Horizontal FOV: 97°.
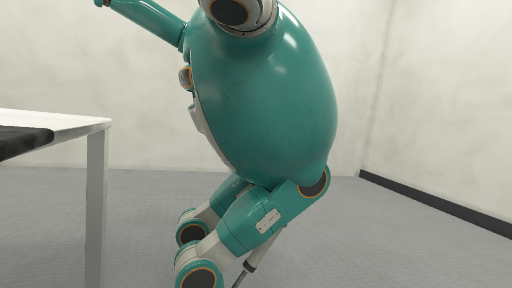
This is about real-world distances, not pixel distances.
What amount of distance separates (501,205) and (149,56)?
3.786 meters

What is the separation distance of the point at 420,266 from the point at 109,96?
3105 mm

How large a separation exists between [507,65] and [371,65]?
4.965 ft

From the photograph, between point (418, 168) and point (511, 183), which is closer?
point (511, 183)

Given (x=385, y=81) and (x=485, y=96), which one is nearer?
(x=485, y=96)

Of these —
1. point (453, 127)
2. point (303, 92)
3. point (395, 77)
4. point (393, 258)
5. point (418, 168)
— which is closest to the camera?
point (303, 92)

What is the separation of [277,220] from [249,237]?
8.0cm

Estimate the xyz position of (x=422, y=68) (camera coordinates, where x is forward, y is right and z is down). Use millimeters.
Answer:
(2850, 2098, -952)

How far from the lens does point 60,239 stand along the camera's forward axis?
125.8cm

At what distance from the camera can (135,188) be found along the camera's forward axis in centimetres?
210.2

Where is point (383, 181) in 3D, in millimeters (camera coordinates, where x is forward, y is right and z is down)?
(3217, 1814, 533)

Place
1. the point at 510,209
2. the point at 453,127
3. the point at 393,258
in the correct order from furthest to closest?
the point at 453,127 → the point at 510,209 → the point at 393,258

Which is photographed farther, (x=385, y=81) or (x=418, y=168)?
(x=385, y=81)

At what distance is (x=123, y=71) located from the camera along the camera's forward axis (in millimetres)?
2468

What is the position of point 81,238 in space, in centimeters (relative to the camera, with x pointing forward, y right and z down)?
(128.8, -99.4, 53.8)

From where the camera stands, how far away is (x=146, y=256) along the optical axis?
3.949 ft

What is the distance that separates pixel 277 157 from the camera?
50.3 centimetres

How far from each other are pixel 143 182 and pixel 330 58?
2854 mm

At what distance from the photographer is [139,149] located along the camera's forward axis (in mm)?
2643

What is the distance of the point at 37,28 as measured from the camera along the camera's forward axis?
2.197 m

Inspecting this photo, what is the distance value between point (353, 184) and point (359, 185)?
0.260 ft

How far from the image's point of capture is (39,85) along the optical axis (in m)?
2.272

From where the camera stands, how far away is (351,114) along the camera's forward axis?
3450 millimetres
